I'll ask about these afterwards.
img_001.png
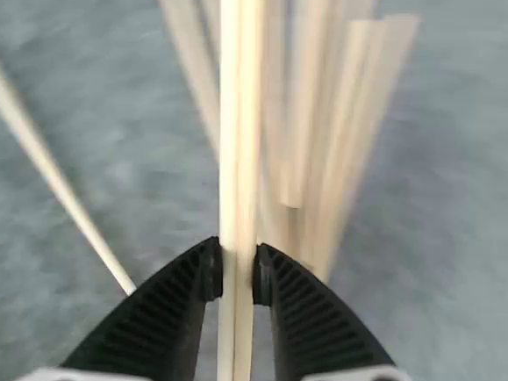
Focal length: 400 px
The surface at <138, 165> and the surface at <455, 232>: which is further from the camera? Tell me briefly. The surface at <455, 232>, by depth.
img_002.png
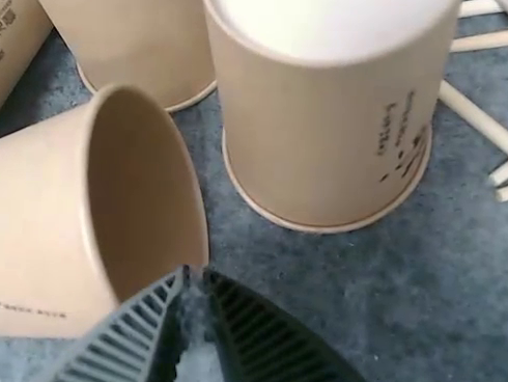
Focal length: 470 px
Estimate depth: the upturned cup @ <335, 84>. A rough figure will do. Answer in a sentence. It's roughly 9cm from the lens.
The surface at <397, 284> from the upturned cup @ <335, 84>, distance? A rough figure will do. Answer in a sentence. It comes to 8cm.
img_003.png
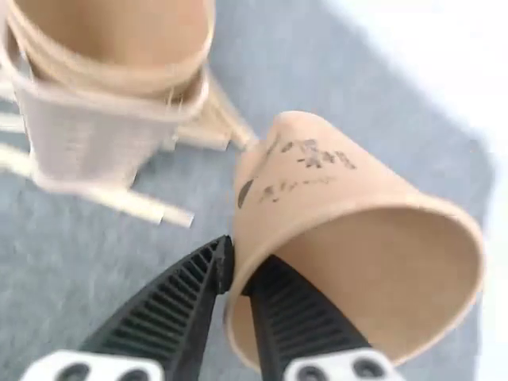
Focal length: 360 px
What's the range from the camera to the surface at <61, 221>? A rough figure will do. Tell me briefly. Roughly 27cm from the viewpoint.
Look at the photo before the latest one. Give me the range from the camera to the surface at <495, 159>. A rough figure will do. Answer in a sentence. The depth is 15cm.
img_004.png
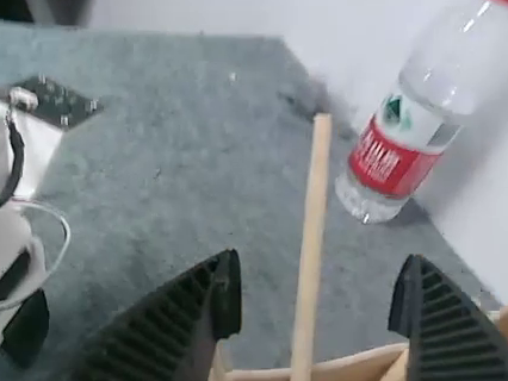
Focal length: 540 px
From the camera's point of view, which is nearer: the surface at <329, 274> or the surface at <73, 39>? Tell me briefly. The surface at <329, 274>, I think.
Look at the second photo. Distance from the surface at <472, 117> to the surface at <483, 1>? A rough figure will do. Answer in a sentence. It's about 4cm.
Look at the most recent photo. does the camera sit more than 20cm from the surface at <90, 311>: Yes.
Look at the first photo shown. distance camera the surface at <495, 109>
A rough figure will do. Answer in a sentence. I'd estimate 24cm.
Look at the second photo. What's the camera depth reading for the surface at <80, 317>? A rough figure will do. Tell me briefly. Roughly 10cm from the viewpoint.
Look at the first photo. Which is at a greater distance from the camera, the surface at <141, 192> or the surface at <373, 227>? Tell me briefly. The surface at <373, 227>, by depth.
